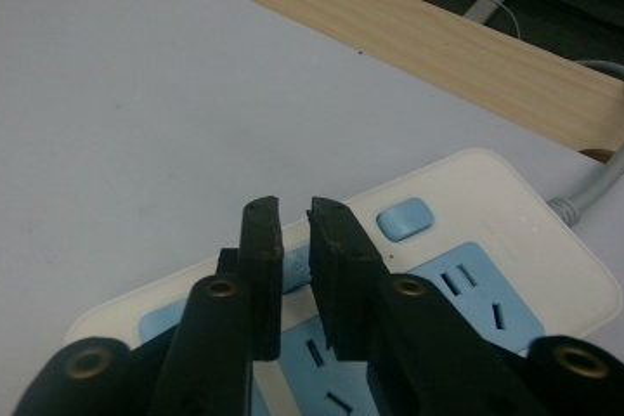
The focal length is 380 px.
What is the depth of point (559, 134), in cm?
20.6
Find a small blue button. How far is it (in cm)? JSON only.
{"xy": [406, 219], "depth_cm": 12.7}
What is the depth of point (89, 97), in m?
0.20
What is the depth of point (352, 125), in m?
0.19
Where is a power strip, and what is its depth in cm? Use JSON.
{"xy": [461, 227], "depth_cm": 12.7}
